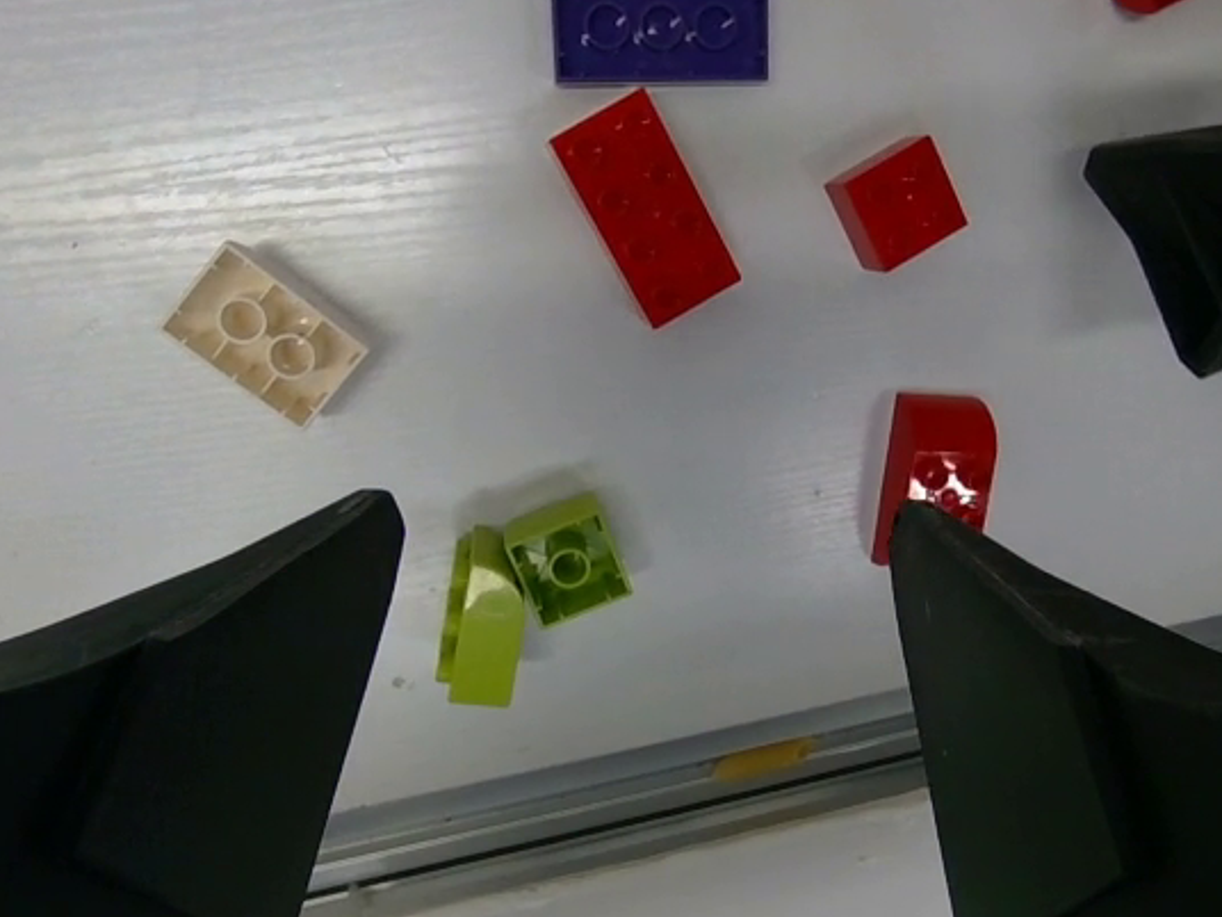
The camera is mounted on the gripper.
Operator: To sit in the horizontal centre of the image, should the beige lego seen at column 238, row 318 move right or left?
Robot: Right
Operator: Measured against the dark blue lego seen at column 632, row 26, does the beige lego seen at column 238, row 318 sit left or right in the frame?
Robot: Left
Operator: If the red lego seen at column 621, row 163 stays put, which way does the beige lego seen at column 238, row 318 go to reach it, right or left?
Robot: Right
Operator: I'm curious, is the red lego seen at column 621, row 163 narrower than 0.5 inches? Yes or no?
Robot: No
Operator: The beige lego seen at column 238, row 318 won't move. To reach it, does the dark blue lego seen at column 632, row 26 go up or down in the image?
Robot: Down
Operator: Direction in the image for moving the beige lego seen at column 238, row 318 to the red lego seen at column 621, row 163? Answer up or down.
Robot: Up
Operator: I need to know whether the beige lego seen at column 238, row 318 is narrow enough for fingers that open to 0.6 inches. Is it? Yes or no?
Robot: No
